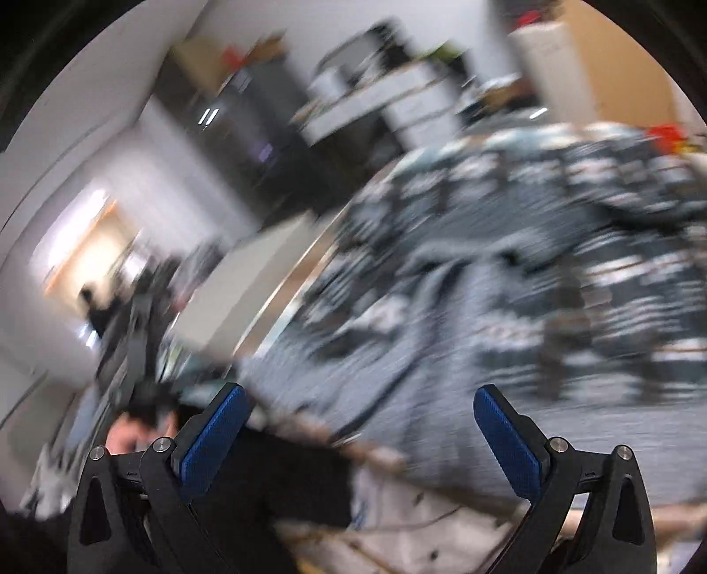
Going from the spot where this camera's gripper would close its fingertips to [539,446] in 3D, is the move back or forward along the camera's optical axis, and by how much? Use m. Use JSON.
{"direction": "back", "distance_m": 0.067}

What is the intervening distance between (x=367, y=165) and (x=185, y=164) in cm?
207.1

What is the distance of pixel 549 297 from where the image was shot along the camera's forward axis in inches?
6.73

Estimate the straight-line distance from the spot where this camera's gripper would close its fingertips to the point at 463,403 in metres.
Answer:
0.080

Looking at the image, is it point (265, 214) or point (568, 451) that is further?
point (265, 214)

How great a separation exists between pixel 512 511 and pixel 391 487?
0.089 metres

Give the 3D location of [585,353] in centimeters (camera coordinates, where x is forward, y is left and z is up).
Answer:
(13.4, -14.8, -3.1)

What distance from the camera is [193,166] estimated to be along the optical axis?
2.258 m

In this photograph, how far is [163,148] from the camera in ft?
6.464

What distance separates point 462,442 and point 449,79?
1.774 m

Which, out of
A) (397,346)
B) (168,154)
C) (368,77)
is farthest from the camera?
(168,154)

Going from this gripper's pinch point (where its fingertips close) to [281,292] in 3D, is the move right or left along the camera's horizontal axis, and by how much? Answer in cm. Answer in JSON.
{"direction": "left", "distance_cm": 14.0}

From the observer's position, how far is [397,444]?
0.561 ft

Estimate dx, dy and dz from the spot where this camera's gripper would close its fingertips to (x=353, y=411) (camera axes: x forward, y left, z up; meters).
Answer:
(0.080, 0.008, -0.049)

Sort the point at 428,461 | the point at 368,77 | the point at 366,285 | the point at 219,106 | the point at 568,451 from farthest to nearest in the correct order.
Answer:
1. the point at 219,106
2. the point at 368,77
3. the point at 366,285
4. the point at 428,461
5. the point at 568,451

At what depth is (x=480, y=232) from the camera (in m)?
0.232

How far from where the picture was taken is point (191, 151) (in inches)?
82.28

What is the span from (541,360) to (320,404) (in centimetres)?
18.4

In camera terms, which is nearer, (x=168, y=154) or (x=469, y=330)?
(x=469, y=330)

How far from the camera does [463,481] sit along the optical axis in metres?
0.132

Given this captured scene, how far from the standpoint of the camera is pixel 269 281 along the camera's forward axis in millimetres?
484

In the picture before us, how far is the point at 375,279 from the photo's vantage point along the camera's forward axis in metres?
0.299

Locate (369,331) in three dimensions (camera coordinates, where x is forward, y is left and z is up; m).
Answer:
(0.256, -0.007, -0.024)

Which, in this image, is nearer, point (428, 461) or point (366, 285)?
point (428, 461)

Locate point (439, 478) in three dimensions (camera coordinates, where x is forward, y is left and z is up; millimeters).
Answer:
(142, -48, -109)

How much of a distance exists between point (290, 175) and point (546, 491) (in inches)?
92.60

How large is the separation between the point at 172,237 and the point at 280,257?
9.862 feet
